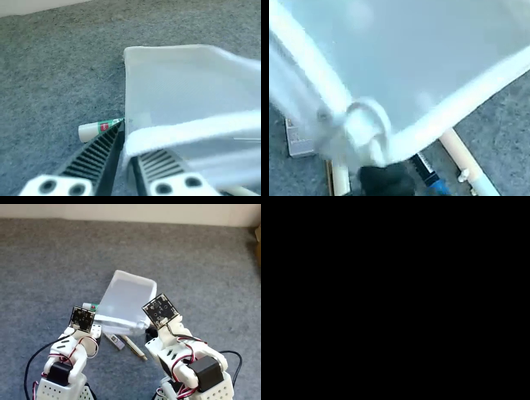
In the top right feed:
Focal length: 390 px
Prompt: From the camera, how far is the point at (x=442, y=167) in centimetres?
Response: The point at (x=442, y=167) sits about 26.5 cm away.

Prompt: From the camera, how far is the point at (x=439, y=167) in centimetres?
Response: The point at (x=439, y=167) sits about 26.5 cm away.

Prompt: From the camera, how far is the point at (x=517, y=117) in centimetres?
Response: The point at (x=517, y=117) sits about 28.2 cm away.

